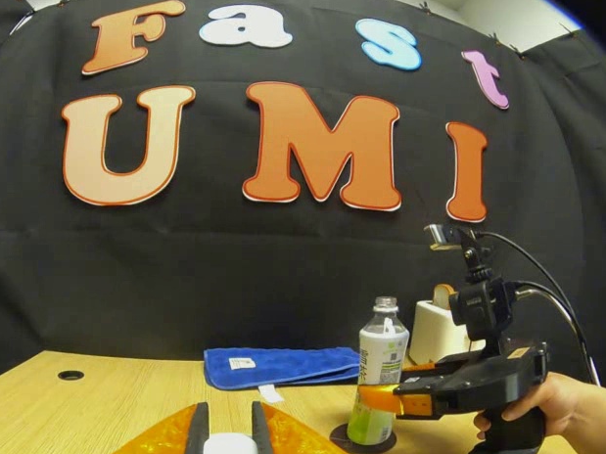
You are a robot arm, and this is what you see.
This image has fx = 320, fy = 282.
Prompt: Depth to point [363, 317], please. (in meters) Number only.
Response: 0.693

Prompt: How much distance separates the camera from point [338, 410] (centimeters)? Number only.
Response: 43.4

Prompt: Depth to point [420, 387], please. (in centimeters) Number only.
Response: 25.6

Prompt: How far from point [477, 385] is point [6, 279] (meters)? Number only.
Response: 0.858

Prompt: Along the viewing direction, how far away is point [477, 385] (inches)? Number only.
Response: 8.5

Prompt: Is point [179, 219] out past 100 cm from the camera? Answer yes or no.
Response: No

